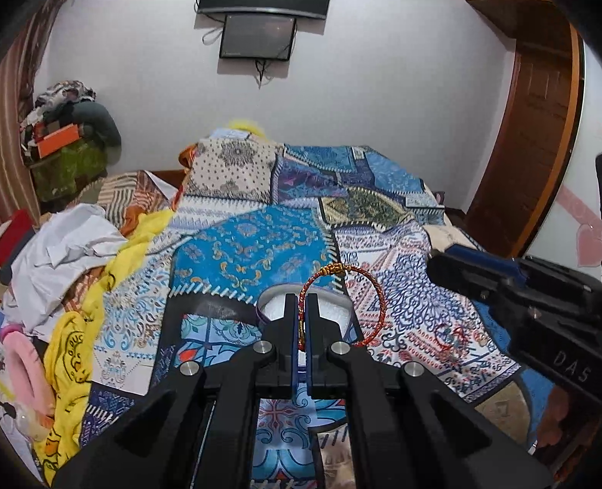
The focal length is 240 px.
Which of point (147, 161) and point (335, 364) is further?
point (147, 161)

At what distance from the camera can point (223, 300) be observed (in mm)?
245

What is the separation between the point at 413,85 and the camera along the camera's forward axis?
1.216 m

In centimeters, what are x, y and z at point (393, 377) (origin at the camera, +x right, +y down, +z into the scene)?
(3.2, 4.5, 6.7)

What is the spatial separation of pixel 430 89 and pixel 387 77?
37.2cm

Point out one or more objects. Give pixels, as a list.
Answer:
- red-and-gold cord bracelet (342, 305)

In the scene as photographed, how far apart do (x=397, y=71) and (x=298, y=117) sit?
76.5 cm

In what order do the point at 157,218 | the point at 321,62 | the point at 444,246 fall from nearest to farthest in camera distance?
the point at 444,246 < the point at 157,218 < the point at 321,62

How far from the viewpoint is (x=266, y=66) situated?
1.075m

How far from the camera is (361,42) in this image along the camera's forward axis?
1.017m

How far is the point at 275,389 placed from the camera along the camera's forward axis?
0.066 meters

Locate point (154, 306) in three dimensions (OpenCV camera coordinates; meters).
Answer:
(-0.177, 0.075, 0.238)

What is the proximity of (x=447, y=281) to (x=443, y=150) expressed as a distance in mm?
1981

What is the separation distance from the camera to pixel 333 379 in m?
0.068

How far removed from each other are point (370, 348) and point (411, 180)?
0.720 metres

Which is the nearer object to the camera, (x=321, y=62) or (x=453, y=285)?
(x=453, y=285)

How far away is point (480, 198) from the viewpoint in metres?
1.716

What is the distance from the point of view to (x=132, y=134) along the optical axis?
3.720 ft
